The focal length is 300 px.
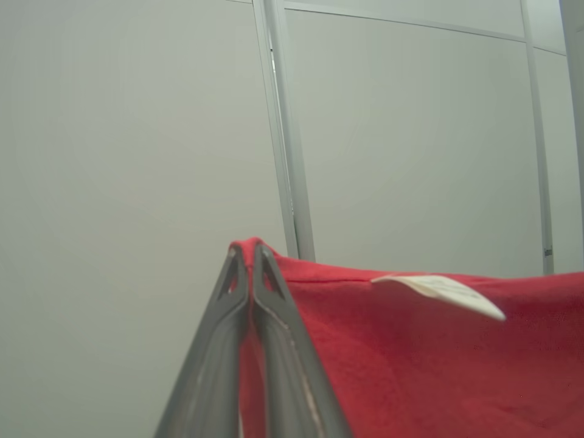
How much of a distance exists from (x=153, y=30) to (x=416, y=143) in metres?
0.71

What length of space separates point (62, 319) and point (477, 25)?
134.4 cm

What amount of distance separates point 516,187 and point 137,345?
1270mm

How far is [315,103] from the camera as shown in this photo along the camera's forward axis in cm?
73.1

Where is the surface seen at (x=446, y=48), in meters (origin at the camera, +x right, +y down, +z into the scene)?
(0.448, -0.495, 0.932)

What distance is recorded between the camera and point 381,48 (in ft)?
2.69

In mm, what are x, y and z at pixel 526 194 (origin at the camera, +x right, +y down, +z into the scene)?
(828, -86, 1143)

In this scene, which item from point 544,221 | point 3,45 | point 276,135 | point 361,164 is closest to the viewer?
point 3,45

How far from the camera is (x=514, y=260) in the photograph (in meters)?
1.13

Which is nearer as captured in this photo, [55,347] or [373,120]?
[55,347]

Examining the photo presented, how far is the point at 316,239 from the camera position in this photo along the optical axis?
74.5cm

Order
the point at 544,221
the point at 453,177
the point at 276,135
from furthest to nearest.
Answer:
the point at 544,221 → the point at 453,177 → the point at 276,135

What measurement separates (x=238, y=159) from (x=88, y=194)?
300 millimetres

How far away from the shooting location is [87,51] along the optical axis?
0.49m

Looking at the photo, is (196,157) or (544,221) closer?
(196,157)

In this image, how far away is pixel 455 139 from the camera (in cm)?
96.9

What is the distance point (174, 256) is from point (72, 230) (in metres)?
0.19

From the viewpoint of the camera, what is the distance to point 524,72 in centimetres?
105.2

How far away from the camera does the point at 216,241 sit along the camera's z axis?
62.2 cm

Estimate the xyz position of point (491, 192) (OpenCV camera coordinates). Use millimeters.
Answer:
(657, -86, 1063)

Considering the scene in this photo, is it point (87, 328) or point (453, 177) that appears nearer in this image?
point (87, 328)

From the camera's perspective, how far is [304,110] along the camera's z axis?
71.7 centimetres

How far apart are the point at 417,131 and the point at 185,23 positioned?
2.159ft
